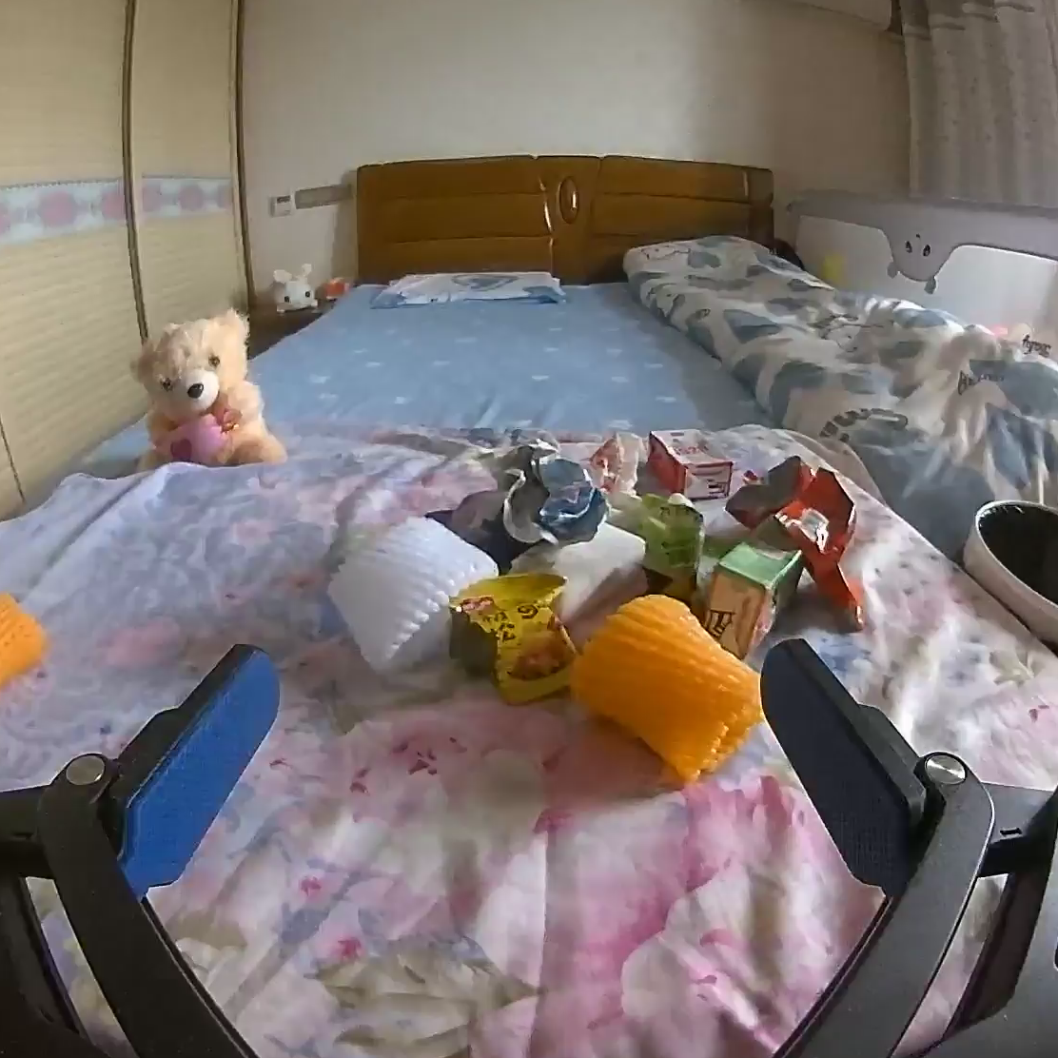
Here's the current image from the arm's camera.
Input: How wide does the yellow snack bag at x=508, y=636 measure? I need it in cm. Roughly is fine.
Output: 6 cm
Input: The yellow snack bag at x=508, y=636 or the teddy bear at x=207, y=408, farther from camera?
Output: the teddy bear
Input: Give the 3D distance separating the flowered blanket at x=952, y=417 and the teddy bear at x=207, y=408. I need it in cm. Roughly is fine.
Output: 84 cm
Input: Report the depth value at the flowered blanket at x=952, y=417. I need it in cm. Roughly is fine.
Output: 54 cm
